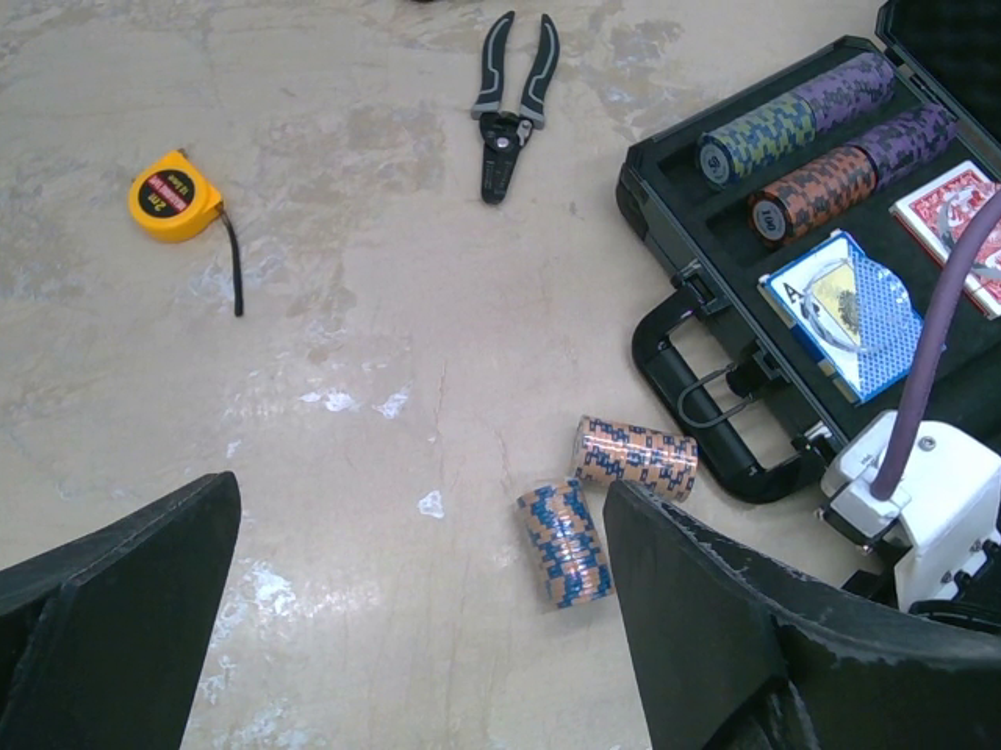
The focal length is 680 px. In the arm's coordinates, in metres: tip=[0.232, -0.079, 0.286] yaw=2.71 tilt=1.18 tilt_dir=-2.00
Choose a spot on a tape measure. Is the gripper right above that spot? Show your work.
Tape measure: at (175, 202)
Going straight down, the gripper lands at: (448, 573)
Offset right in the image ≈ -0.192 m
Offset up in the image ≈ 0.249 m
Image right, in the arm's axes = (cos(yaw), sin(yaw)) = (cos(2.71), sin(2.71)) = (-0.908, 0.418)
Image up, in the arm's axes = (-sin(yaw), cos(yaw)) = (-0.418, -0.908)
Move = offset right × image right + offset up × image up = -0.192 × (-0.908, 0.418) + 0.249 × (-0.418, -0.908) = (0.070, -0.306) m
Goal = tip + move = (0.232, -0.079) + (0.070, -0.306) = (0.302, -0.385) m
Length of the move = √(0.070² + (-0.306)²) = 0.314 m
Lined up (within 0.02 m)? 0.314 ≥ 0.02, so no
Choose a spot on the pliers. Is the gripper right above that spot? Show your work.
Pliers: at (507, 128)
Going straight down, the gripper lands at: (448, 573)
Offset right in the image ≈ 0.044 m
Offset up in the image ≈ 0.319 m
Image right, in the arm's axes = (cos(yaw), sin(yaw)) = (cos(2.71), sin(2.71)) = (-0.908, 0.418)
Image up, in the arm's axes = (-sin(yaw), cos(yaw)) = (-0.418, -0.908)
Move = offset right × image right + offset up × image up = 0.044 × (-0.908, 0.418) + 0.319 × (-0.418, -0.908) = (-0.173, -0.271) m
Goal = tip + move = (0.232, -0.079) + (-0.173, -0.271) = (0.059, -0.350) m
Length of the move = √((-0.173)² + (-0.271)²) = 0.322 m
Lined up (within 0.02 m)? 0.322 ≥ 0.02, so no
